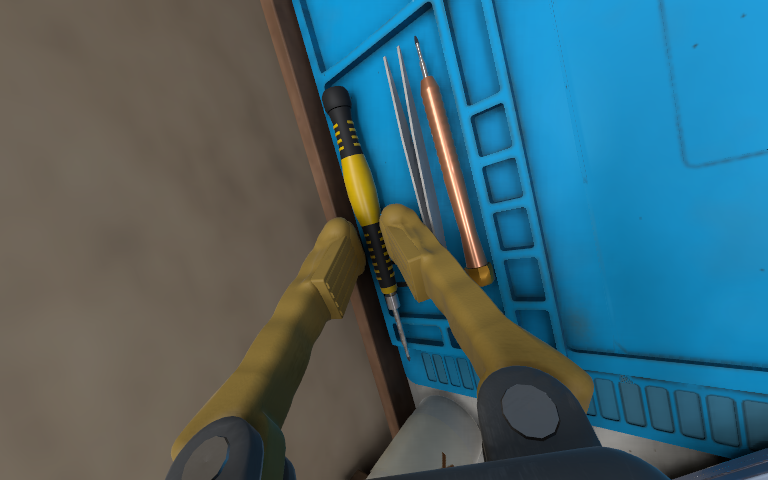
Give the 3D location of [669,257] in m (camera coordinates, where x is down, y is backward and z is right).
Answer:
(0.005, -0.083, 0.086)

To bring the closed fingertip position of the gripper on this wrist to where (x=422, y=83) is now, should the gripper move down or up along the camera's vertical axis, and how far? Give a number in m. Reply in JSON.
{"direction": "up", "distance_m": 0.059}

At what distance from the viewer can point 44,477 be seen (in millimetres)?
152

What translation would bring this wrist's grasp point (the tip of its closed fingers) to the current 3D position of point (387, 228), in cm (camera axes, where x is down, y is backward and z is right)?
(-0.3, 1.7, 0.7)

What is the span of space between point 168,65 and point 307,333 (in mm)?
262

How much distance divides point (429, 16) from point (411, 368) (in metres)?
0.170

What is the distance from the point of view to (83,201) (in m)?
0.178

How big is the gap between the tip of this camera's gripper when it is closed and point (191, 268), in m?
0.168

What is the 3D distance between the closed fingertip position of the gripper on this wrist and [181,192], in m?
0.179

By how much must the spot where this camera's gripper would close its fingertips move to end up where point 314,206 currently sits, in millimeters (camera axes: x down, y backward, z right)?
(-36, -179, -73)

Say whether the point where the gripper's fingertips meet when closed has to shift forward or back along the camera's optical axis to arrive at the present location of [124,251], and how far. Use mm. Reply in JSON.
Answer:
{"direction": "forward", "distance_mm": 53}

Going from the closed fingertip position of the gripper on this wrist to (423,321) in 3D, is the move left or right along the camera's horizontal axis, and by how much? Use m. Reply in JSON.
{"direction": "right", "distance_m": 0.026}

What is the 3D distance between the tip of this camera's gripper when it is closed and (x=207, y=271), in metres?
0.167

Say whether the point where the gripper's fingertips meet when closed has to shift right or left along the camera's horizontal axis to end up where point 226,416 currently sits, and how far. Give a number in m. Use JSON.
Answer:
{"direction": "left", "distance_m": 0.032}

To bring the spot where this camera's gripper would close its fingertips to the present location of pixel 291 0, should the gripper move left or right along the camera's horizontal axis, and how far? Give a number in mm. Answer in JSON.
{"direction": "left", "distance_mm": 41}

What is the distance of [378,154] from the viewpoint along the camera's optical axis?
137 millimetres

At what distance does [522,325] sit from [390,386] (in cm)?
8.3

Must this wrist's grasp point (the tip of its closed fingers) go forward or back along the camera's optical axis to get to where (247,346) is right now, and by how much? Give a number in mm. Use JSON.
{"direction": "forward", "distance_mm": 105}

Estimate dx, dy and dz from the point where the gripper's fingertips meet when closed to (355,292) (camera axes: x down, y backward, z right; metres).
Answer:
(0.030, -0.014, -0.010)

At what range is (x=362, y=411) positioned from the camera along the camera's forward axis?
0.327 meters
